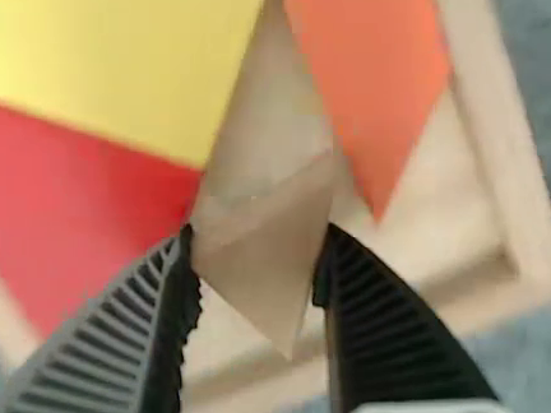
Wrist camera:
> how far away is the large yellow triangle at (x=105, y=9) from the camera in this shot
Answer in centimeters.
10.5 centimeters.
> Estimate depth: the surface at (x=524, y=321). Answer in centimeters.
14.6 centimeters.
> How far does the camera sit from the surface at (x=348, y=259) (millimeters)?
111 millimeters.
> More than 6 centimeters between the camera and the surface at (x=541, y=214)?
Yes.
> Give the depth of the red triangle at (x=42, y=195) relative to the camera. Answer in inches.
4.7 inches.
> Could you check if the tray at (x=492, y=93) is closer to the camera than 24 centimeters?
Yes.
